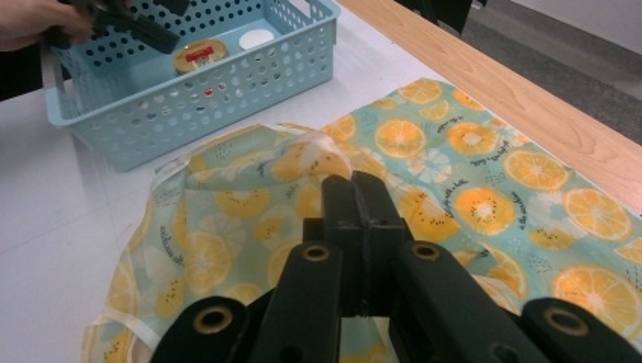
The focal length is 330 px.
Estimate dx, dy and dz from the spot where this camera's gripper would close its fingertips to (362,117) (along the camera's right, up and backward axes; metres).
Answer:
(0.037, 0.076, -0.244)

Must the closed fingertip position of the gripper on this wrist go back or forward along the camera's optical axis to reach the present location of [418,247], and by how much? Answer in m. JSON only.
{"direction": "back", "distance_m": 0.038}

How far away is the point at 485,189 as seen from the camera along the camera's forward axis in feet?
0.963

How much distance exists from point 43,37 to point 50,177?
14.5cm

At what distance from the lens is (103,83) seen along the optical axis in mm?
438

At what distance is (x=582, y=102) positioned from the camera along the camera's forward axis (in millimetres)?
1217

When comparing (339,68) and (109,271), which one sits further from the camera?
(339,68)

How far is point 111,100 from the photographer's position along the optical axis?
0.416 metres

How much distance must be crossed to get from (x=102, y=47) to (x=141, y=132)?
20.2 centimetres

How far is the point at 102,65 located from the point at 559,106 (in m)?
0.576

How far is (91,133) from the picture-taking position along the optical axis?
0.295 meters

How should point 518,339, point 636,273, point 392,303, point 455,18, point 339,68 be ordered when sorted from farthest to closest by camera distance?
point 455,18 > point 339,68 > point 636,273 > point 392,303 > point 518,339

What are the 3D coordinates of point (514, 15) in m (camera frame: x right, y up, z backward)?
(0.915, 0.781, -1.542)

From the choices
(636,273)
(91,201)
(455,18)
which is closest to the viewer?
(636,273)

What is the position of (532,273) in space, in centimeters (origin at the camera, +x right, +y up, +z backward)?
(16.2, -7.0, -24.9)

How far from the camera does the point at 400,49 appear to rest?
0.434 meters

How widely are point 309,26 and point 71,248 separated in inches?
12.22

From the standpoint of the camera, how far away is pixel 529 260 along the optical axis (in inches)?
10.04

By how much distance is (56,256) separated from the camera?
29.7 centimetres

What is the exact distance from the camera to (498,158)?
0.307m

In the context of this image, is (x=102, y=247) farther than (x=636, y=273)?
Yes

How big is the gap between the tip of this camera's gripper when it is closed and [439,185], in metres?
0.216

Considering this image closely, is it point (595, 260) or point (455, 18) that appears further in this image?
point (455, 18)

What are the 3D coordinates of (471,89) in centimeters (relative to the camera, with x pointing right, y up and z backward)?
(18.7, 11.3, -40.6)

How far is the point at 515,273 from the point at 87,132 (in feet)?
1.239

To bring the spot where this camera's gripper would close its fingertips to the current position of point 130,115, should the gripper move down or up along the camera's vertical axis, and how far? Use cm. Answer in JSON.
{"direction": "up", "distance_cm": 6.7}

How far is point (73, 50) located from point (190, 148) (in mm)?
214
